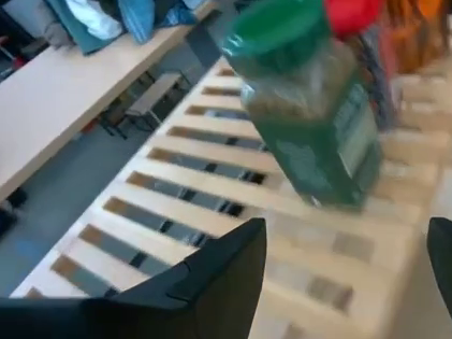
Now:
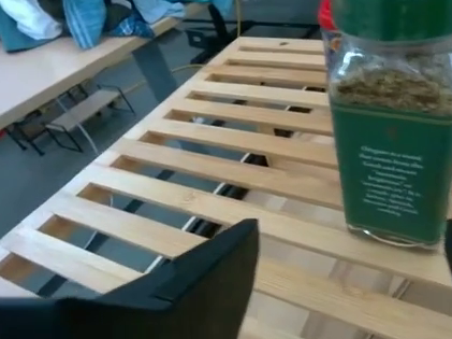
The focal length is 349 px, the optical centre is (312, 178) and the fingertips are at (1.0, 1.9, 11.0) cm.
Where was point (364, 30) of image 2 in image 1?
[249, 74]
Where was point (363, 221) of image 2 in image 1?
[305, 192]
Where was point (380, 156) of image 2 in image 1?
[290, 149]
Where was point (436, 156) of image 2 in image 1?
[319, 147]
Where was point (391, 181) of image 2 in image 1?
[303, 164]
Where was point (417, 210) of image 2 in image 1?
[331, 183]
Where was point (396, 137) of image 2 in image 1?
[292, 136]
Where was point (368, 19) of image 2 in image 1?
[248, 68]
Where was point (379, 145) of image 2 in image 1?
[286, 142]
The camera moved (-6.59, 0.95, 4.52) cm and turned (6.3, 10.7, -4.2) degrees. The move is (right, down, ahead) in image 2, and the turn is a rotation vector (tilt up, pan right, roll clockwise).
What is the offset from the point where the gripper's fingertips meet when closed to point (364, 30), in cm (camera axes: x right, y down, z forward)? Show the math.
In image 1: (249, 74)
Lens distortion: small
With the camera's turn undone = (249, 74) rotated by (-6.3, -10.7, 4.2) degrees = (188, 104)
Disparity in x = 188 - 364 = -176 px
Pixels from centre = 188 - 312 = -124 px
Depth = (focal length · move right - pixels from centre · move ahead) / disparity = (349 · (-6.59) - (-124) · 4.52) / (-176) = (-2299.91 - (-560.48)) / (-176) = -1739.43 / (-176) = 9.9 cm
Right of the camera = (x - centre x) · depth / focal length = (364 - 312) · 9.9 / 349 = 1.5 cm
Down from the camera = (y - centre y) · depth / focal length = (30 - 178) · 9.9 / 349 = -4.2 cm
Offset = (right, down, depth) - fingertips = (1.5, -4.2, 9.9) - (1.0, 1.9, 11.0) = (0.5, -6.1, -1.1) cm
Between the fingers? no
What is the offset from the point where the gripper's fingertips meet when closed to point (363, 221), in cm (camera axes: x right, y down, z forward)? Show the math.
In image 1: (305, 192)
Lens distortion: small
With the camera's turn undone = (305, 192) rotated by (-6.3, -10.7, 4.2) degrees = (236, 229)
Disparity in x = 236 - 363 = -127 px
Pixels from centre = 236 - 312 = -76 px
Depth = (focal length · move right - pixels from centre · move ahead) / disparity = (349 · (-6.59) - (-76) · 4.52) / (-127) = (-2299.91 - (-343.52)) / (-127) = -1956.39 / (-127) = 15.4 cm
Right of the camera = (x - centre x) · depth / focal length = (363 - 312) · 15.4 / 349 = 2.3 cm
Down from the camera = (y - centre y) · depth / focal length = (221 - 178) · 15.4 / 349 = 1.9 cm
Offset = (right, down, depth) - fingertips = (2.3, 1.9, 15.4) - (1.0, 1.9, 11.0) = (1.3, 0.0, 4.4) cm
Between the fingers? no
